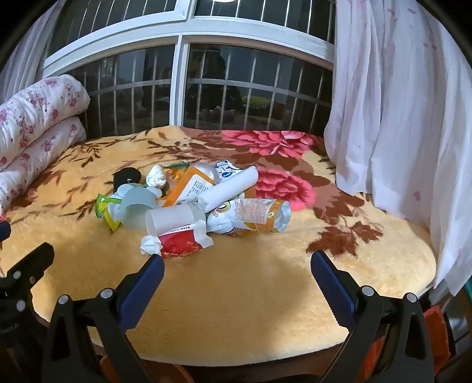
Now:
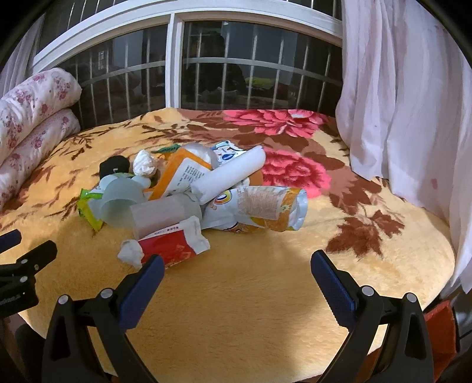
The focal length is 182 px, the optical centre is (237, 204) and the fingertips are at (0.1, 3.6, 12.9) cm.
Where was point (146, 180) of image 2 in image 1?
[158, 190]
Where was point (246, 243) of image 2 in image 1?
[241, 244]
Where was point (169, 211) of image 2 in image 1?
[181, 215]
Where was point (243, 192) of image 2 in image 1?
[239, 203]
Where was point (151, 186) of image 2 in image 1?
[163, 196]
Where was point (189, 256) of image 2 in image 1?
[197, 250]
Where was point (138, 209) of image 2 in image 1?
[155, 212]
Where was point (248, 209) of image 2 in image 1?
[243, 216]
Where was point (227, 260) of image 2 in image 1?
[226, 256]
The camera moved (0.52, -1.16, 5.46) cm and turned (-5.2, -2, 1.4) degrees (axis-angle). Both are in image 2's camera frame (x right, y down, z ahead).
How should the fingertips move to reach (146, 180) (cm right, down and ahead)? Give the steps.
Match in image 1: (158, 190)
Lens distortion: too large to triangulate
Estimated depth ~ 23.6 cm
Right of the camera ~ -13.2 cm
Down from the camera ~ -3.5 cm
Offset = (right, down, depth) - fingertips = (-13.2, -3.5, 23.6) - (0.1, 3.6, 12.9) = (-13.3, -7.1, 10.7) cm
Is that point where the fingertips would close? no
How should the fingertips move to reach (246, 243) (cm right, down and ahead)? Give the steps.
Match in image 1: (241, 244)
Lens distortion: small
Without the rotation = (241, 244) rotated by (5.2, 2, -1.4) degrees = (248, 227)
Shift in y = 227 - 243 = -16 px
Pixels from centre = 227 - 204 = 23 px
Depth = (focal length * move down - pixels from centre * move ahead) / shift = (182 * (-1.16) - 23 * 5.46) / (-16) = (-211.12 - 125.58) / (-16) = -336.7 / (-16) = 21.0 cm
Right of the camera ~ 1.0 cm
Down from the camera ~ 4.7 cm
Offset = (right, down, depth) - fingertips = (1.0, 4.7, 21.0) - (0.1, 3.6, 12.9) = (0.9, 1.1, 8.1) cm
Is that point where the fingertips would close? no
